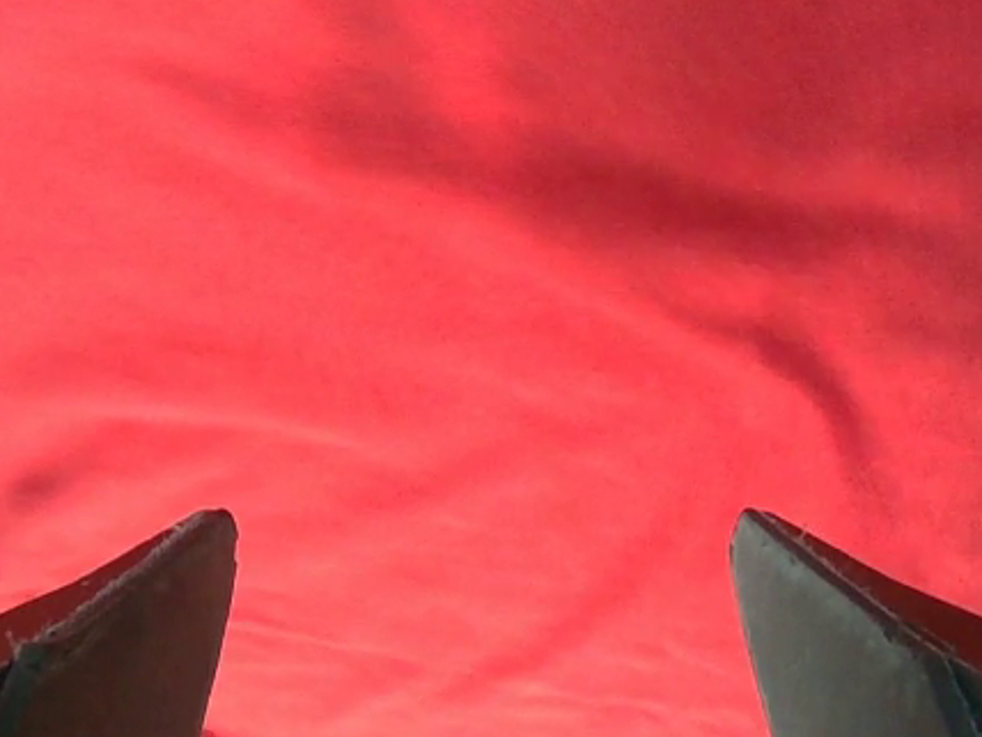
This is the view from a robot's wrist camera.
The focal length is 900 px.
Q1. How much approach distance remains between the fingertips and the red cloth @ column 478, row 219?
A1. 6.4 centimetres

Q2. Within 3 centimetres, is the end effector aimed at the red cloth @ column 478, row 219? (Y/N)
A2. Y

